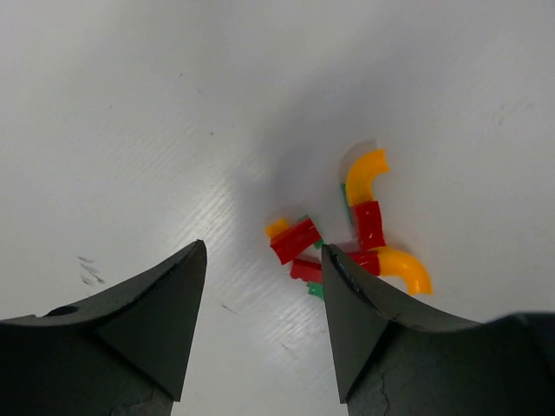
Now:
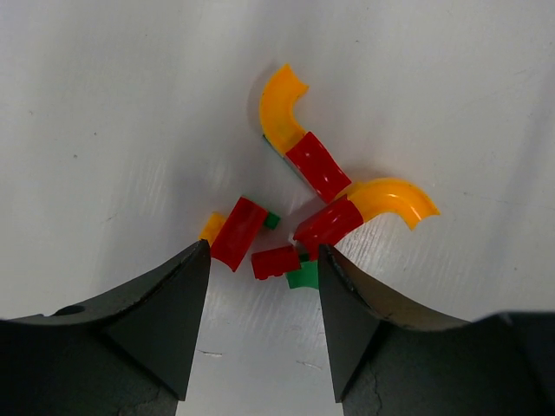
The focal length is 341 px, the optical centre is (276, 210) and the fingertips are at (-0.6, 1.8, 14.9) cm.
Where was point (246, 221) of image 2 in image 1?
[303, 235]
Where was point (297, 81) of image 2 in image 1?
[385, 163]
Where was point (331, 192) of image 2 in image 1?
[369, 245]
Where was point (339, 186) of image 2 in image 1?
[376, 244]
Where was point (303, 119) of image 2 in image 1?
[375, 188]
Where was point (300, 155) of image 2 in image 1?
[362, 211]
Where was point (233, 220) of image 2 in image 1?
[297, 231]
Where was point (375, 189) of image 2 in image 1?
[397, 257]
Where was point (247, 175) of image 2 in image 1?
[317, 203]
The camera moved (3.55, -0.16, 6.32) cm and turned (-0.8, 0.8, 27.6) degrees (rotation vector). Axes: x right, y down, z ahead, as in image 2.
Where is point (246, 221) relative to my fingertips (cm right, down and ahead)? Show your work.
In image 1: (303, 235)
Lens distortion: small
Corrected for the turn = (303, 235) rotated by (0.8, -0.8, -27.6) degrees = (306, 216)
Shift in x = 306 - 246 = 60 px
Pixels from centre = 306 - 276 = 30 px
Depth = (focal length * move right - pixels from centre * move ahead) / shift = (341 * 3.55 - 30 * 6.32) / 60 = (1210.55 - 189.6) / 60 = 1020.95 / 60 = 17.0 cm
Right of the camera = (x - centre x) * depth / focal length = (246 - 276) * 17.0 / 341 = -1.5 cm
Down from the camera = (y - centre y) * depth / focal length = (221 - 210) * 17.0 / 341 = 0.5 cm
Offset = (right, down, depth) - fingertips = (-1.5, 0.5, 17.0) - (-0.6, 1.8, 14.9) = (-0.9, -1.3, 2.1) cm
Would closing now pinch that exact spot? no
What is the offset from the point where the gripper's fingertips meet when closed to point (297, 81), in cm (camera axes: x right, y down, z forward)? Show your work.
In image 1: (385, 163)
Lens distortion: small
Corrected for the turn = (385, 163) rotated by (0.8, -0.8, -27.6) degrees = (345, 114)
Shift in x = 345 - 297 = 48 px
Pixels from centre = 345 - 276 = 69 px
Depth = (focal length * move right - pixels from centre * move ahead) / shift = (341 * 3.55 - 69 * 6.32) / 48 = (1210.55 - 436.08) / 48 = 774.47 / 48 = 16.1 cm
Right of the camera = (x - centre x) * depth / focal length = (297 - 276) * 16.1 / 341 = 1.0 cm
Down from the camera = (y - centre y) * depth / focal length = (81 - 210) * 16.1 / 341 = -6.1 cm
Offset = (right, down, depth) - fingertips = (1.0, -6.1, 16.1) - (-0.6, 1.8, 14.9) = (1.6, -7.9, 1.2) cm
Would closing now pinch that exact spot? no
